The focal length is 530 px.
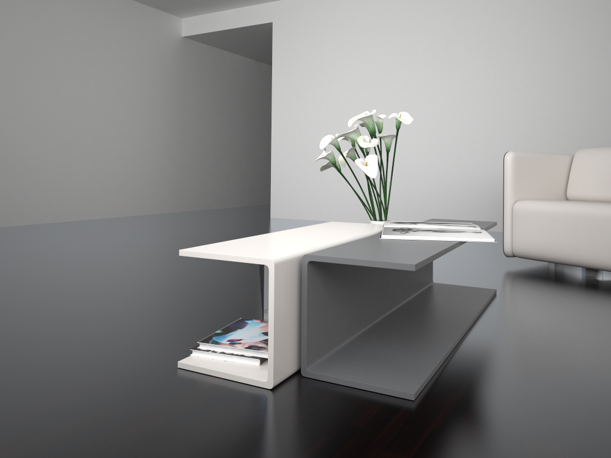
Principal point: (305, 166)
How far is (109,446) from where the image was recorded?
1.00 metres

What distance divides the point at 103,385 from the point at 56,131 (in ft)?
14.9

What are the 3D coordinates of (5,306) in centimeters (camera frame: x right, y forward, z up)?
(-115, 201, -54)

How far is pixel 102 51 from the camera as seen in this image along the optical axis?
5726mm

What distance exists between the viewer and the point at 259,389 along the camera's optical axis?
49.9 inches

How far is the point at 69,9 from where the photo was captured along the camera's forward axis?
17.6ft

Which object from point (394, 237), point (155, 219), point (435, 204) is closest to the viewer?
point (394, 237)

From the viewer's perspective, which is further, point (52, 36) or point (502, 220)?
point (52, 36)

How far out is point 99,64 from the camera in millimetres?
5696

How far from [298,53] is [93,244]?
316 cm

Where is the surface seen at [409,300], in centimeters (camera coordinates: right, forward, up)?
(41, 210, -54)

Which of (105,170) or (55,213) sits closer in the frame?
(55,213)

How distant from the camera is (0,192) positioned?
15.6 ft

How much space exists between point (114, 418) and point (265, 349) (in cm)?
42

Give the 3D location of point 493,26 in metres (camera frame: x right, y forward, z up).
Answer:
(1.74, 4.84, 1.29)

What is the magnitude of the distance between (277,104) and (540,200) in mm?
3648

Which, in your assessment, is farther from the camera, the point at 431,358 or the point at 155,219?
the point at 155,219

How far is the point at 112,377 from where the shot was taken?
134 centimetres

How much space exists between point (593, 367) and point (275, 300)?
904mm

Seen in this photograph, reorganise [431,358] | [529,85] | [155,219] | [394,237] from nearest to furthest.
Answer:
[431,358] < [394,237] < [529,85] < [155,219]

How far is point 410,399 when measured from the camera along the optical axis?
1217mm

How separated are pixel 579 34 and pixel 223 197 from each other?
16.1 ft

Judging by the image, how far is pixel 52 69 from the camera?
17.1ft
